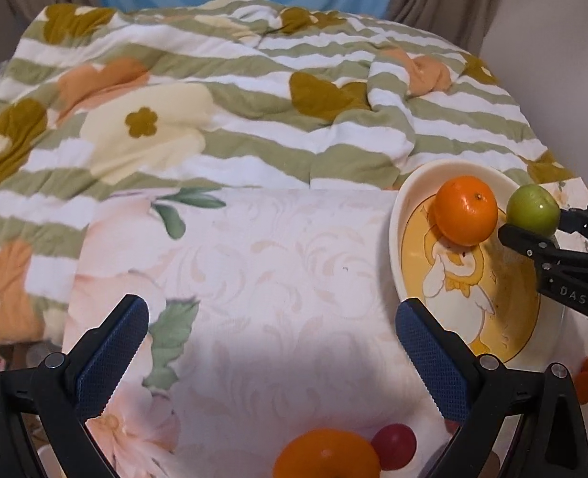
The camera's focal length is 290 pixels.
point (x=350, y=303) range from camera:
20 centimetres
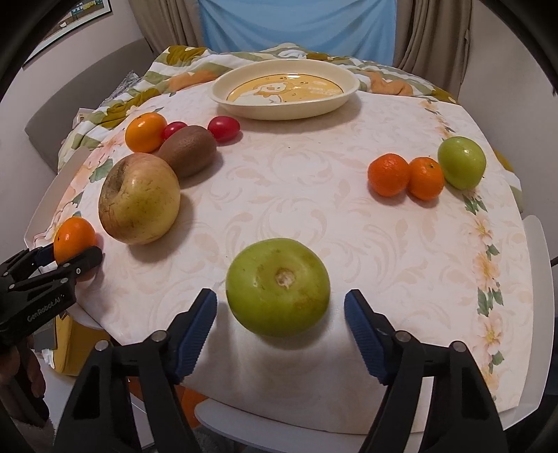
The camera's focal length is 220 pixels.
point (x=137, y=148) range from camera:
20 centimetres
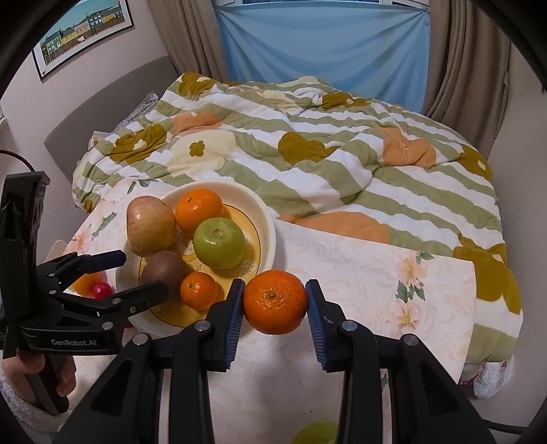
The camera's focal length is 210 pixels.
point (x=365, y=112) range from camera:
69 centimetres
